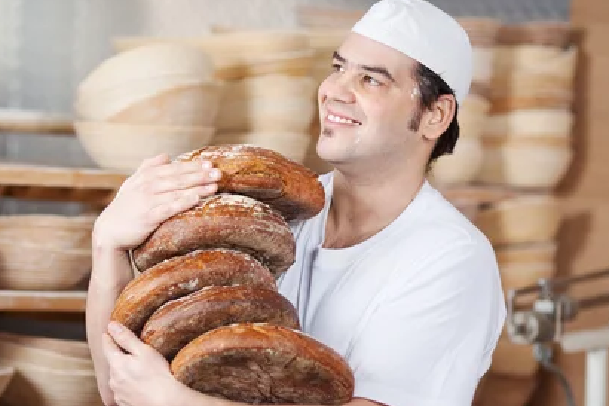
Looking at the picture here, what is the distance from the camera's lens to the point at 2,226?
3.87m

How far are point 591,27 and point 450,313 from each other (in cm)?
277

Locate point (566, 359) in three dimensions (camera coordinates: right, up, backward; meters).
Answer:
(0.90, -0.54, -4.94)

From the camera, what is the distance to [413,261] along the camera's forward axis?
91.8 inches

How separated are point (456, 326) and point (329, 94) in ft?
1.44

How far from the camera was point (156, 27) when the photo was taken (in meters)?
4.84

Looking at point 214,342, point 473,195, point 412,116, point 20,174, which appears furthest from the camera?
point 473,195

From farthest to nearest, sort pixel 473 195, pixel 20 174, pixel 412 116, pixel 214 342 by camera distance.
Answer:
pixel 473 195, pixel 20 174, pixel 412 116, pixel 214 342

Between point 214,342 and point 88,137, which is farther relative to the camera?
point 88,137

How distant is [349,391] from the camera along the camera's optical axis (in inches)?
85.7

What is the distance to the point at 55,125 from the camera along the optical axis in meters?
3.98

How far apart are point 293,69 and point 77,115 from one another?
619 millimetres

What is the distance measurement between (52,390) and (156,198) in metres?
1.72

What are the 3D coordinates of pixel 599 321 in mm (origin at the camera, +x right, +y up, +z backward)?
(1002, -404, -4871)

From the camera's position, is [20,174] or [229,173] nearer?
[229,173]

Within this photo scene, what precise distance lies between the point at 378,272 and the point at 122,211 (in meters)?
0.44

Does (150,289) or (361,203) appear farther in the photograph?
(361,203)

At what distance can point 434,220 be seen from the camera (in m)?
2.40

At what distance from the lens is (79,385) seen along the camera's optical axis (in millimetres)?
3772

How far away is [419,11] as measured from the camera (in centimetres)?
240

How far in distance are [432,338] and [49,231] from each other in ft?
5.91

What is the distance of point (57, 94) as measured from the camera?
15.6 feet

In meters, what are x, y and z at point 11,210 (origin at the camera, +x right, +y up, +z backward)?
(-0.99, -0.02, -4.75)
